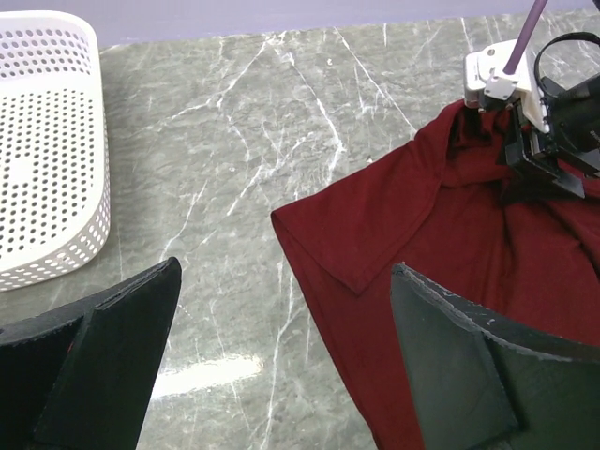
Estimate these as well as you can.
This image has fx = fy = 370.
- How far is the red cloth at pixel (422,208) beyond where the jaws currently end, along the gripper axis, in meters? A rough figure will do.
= 0.22
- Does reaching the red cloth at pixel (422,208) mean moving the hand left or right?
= right
